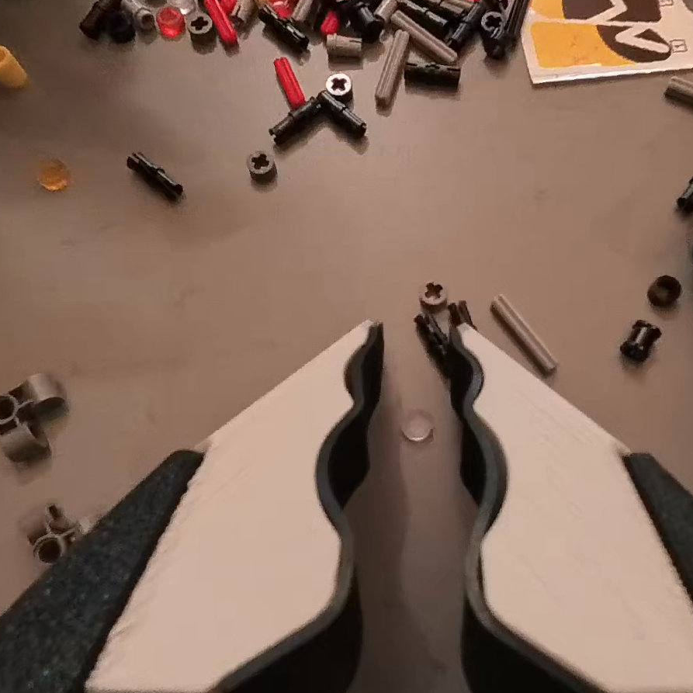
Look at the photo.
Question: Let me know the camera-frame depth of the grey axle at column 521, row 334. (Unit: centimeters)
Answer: 15.3 centimeters

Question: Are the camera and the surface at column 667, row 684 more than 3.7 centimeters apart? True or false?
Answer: true

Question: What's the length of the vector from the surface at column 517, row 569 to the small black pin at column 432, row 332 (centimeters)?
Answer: 8.8 centimeters

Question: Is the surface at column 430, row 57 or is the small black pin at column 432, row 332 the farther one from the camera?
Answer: the surface at column 430, row 57

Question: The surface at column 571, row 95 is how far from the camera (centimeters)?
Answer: 17.9 centimeters

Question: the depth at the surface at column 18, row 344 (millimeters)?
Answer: 172 millimeters

